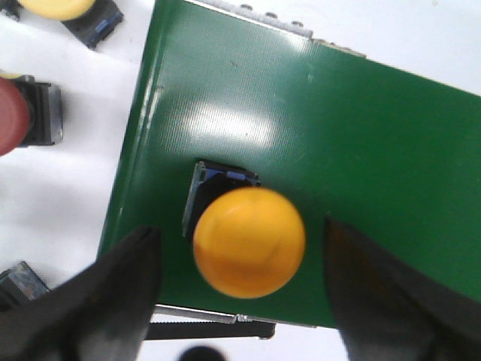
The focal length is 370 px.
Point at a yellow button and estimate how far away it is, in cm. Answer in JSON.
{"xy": [249, 235], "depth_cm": 13.7}
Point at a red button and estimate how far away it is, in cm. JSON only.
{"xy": [13, 108], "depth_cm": 16.6}
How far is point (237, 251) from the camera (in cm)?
13.7
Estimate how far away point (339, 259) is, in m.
0.111
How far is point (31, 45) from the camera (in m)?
0.229
